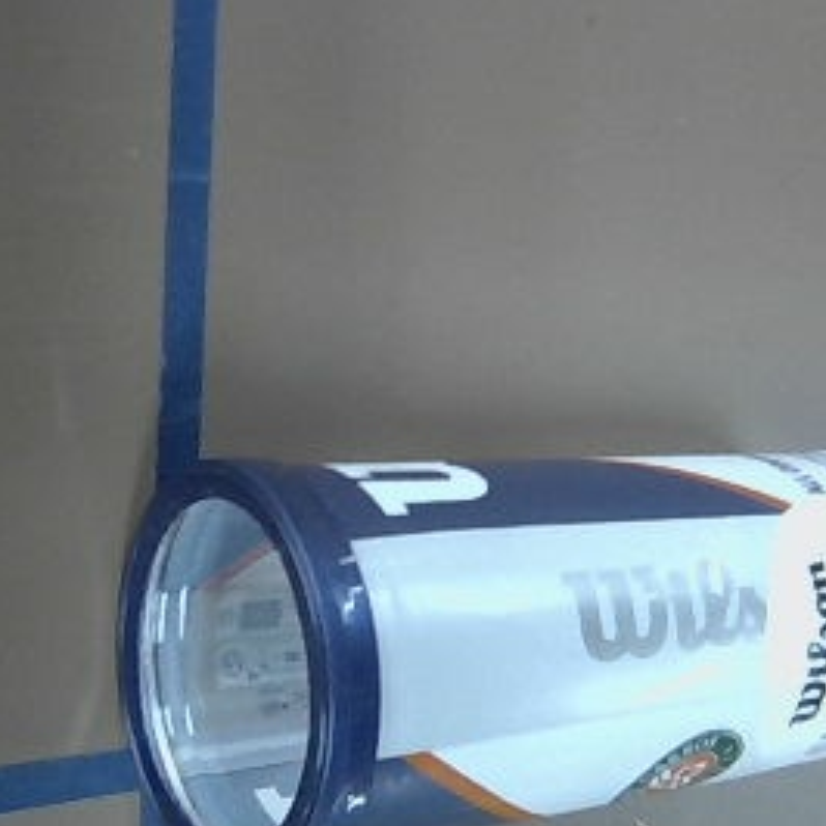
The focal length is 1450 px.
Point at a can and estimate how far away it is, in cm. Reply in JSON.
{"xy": [417, 647], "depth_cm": 24.4}
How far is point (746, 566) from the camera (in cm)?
29.2
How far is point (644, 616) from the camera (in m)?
0.274
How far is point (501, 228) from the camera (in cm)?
33.3
